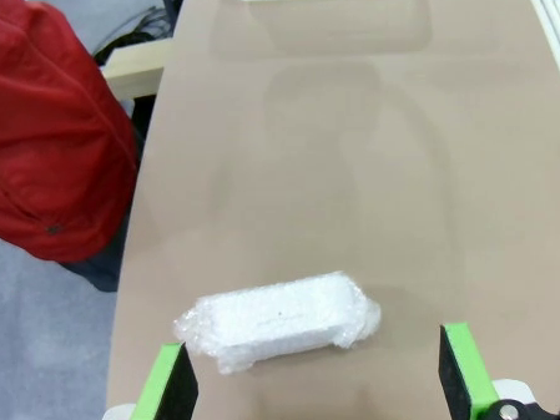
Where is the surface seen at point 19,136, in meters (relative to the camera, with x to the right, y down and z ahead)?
(-0.349, -0.098, 0.532)

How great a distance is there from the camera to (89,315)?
1.540 meters

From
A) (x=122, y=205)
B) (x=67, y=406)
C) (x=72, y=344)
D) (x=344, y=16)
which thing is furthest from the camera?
(x=72, y=344)

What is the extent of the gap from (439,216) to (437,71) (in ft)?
0.719

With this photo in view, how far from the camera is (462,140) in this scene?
1.748ft

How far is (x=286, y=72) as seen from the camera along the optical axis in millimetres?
624

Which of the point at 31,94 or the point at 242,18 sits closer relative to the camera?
the point at 31,94

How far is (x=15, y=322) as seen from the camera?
158.9 centimetres

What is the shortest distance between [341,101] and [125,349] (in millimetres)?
416

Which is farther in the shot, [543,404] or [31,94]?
[31,94]

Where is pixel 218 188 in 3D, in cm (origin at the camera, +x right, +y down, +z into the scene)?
(-7.7, -2.7, 56.5)

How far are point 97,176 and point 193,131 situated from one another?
187 mm

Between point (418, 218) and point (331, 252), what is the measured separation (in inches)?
4.24

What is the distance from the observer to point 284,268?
50.7cm

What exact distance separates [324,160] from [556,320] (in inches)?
13.18

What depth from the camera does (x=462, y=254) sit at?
0.474 meters

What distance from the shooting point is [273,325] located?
402mm

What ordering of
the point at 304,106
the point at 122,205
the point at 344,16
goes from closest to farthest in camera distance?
the point at 304,106
the point at 344,16
the point at 122,205

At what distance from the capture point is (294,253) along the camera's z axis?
51.2cm

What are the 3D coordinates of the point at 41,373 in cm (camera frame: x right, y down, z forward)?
(-90.9, 60.8, 147.6)

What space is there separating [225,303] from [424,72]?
409mm

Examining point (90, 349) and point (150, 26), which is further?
point (150, 26)

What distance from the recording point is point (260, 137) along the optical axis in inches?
23.07
